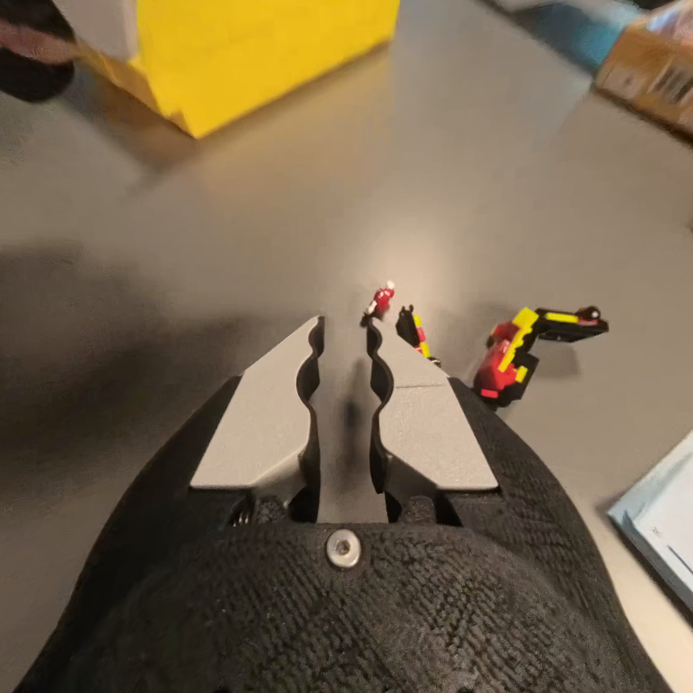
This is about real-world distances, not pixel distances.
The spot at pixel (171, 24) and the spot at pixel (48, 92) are 10 centimeters apart.
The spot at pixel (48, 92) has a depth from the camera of 14 centimeters.
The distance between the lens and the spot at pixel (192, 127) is 23 centimeters.
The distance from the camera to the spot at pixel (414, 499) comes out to 6 centimeters.
